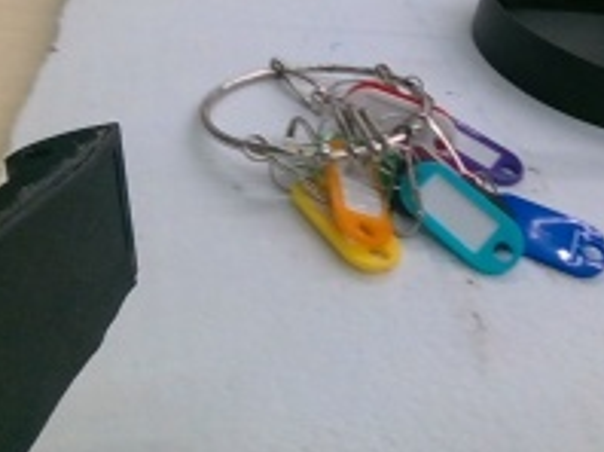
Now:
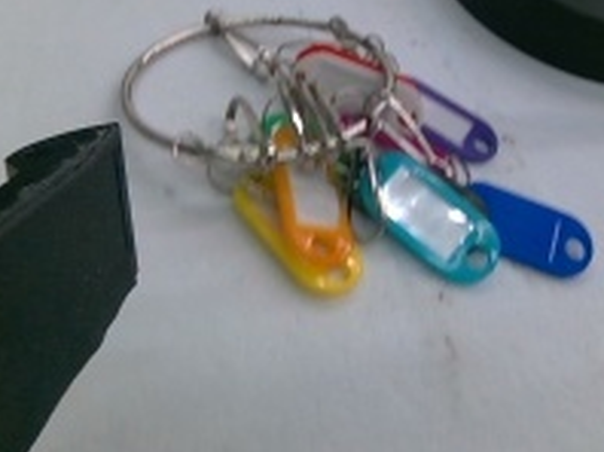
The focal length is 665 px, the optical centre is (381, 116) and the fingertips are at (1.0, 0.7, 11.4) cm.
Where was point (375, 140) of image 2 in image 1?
[414, 151]
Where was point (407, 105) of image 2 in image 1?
[442, 129]
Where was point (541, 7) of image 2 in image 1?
[562, 62]
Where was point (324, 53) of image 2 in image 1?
[371, 88]
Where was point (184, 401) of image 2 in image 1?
[245, 340]
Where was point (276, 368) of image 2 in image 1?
[323, 322]
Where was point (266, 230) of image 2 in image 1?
[319, 218]
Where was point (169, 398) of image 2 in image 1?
[232, 337]
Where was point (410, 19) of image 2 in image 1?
[446, 76]
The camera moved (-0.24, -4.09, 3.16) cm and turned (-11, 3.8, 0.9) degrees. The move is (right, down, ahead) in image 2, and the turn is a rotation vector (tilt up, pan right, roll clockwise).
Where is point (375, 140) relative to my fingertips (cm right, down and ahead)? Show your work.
Match in image 1: (414, 151)
Lens distortion: small
With the camera's turn undone = (414, 151) rotated by (11, -3.8, -0.9) degrees = (369, 23)
Shift in y = 23 - 140 = -117 px
Pixels from centre = 23 - 116 = -93 px
Depth = (focal length · move down - pixels from centre · move ahead) / shift = (665 · (-4.09) - (-93) · 3.16) / (-117) = (-2719.85 - (-293.88)) / (-117) = -2425.97 / (-117) = 20.7 cm
Right of the camera = (x - centre x) · depth / focal length = (375 - 381) · 20.7 / 665 = -0.2 cm
Down from the camera = (y - centre y) · depth / focal length = (140 - 116) · 20.7 / 665 = 0.7 cm
Offset = (right, down, depth) - fingertips = (-0.2, 0.7, 20.7) - (1.0, 0.7, 11.4) = (-1.2, 0.0, 9.3) cm
Between the fingers? no
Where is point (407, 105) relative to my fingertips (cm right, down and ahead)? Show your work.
Match in image 1: (442, 129)
Lens distortion: small
With the camera's turn undone = (442, 129) rotated by (11, -3.8, -0.9) degrees = (397, 0)
Shift in y = 0 - 105 = -105 px
Pixels from centre = 0 - 116 = -116 px
Depth = (focal length · move down - pixels from centre · move ahead) / shift = (665 · (-4.09) - (-116) · 3.16) / (-105) = (-2719.85 - (-366.56)) / (-105) = -2353.29 / (-105) = 22.4 cm
Right of the camera = (x - centre x) · depth / focal length = (407 - 381) · 22.4 / 665 = 0.9 cm
Down from the camera = (y - centre y) · depth / focal length = (105 - 116) · 22.4 / 665 = -0.4 cm
Offset = (right, down, depth) - fingertips = (0.9, -0.4, 22.4) - (1.0, 0.7, 11.4) = (-0.1, -1.1, 11.0) cm
Between the fingers? no
